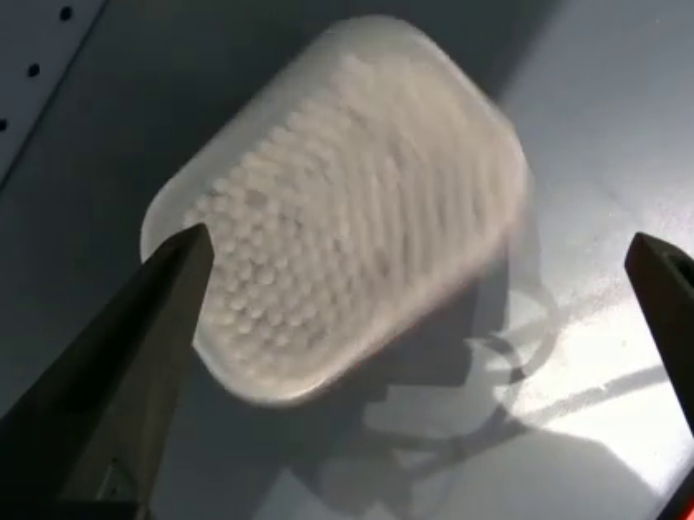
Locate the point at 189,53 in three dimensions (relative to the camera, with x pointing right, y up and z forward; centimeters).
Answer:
(-6.2, 8.1, 22.4)

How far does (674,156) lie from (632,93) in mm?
28

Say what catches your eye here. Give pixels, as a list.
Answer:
- box (349, 215)

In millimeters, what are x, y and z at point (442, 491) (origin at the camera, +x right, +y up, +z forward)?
(37, -90, 210)

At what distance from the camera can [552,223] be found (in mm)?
204

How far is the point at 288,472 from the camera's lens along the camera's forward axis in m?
0.223

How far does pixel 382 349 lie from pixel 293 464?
60 mm

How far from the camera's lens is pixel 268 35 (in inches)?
8.80

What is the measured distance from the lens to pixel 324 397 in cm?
22.1

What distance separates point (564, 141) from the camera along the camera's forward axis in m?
0.205

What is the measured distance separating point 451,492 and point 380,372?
0.054 m

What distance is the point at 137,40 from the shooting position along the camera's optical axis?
0.222m

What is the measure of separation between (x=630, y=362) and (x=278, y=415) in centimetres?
13.8

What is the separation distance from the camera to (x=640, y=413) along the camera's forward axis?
195 millimetres

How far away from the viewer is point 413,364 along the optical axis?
21.3 cm
